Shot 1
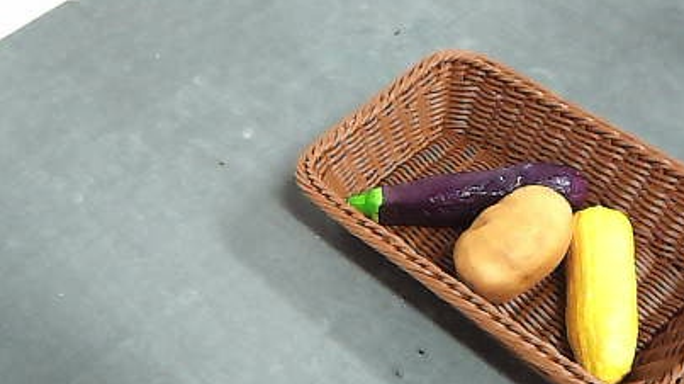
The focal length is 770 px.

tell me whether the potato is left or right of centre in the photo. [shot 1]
Right
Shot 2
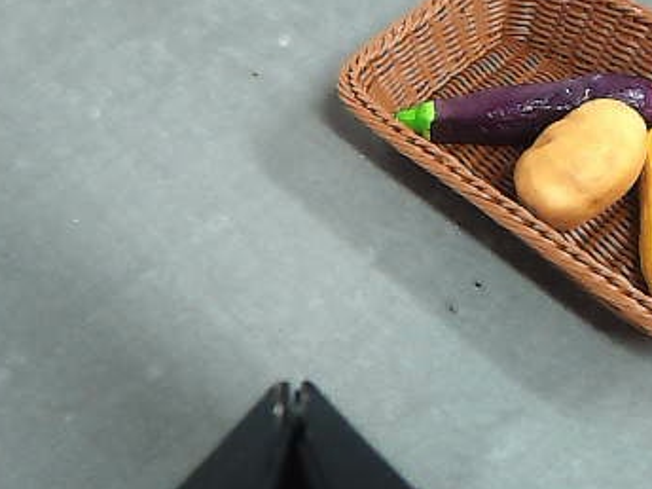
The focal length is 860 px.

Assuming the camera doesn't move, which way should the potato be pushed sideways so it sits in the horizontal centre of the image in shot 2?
Left
